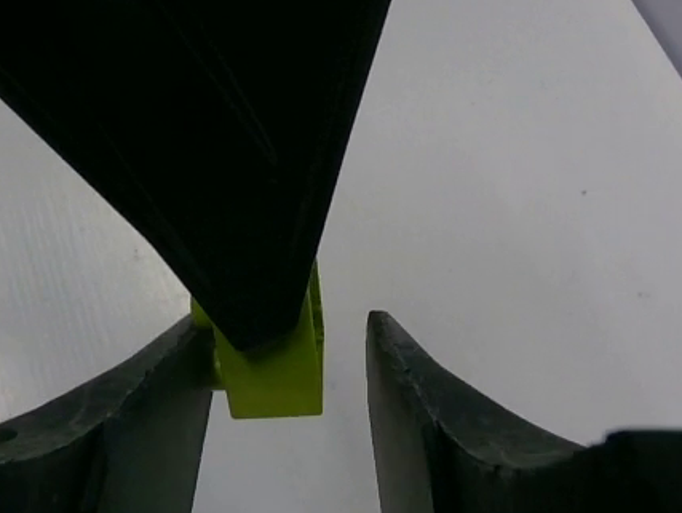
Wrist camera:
What is the distance between the camera and the surface at (628, 453)? Answer: approximately 3.4 centimetres
How far away does the surface at (532, 119) sit from the point where this was shot? Answer: approximately 46.8 centimetres
Order the surface at (341, 71) and the surface at (599, 173) by distance to the camera: which is closest? Answer: the surface at (341, 71)
Which object lies further away from the lens, the surface at (74, 221) or the surface at (483, 218)? Answer: the surface at (483, 218)
Guess how far the surface at (446, 301) is from the lens. Answer: approximately 40.1 centimetres
Give me the direct distance from the surface at (74, 221) to the surface at (599, 173). Answer: approximately 36.4 centimetres
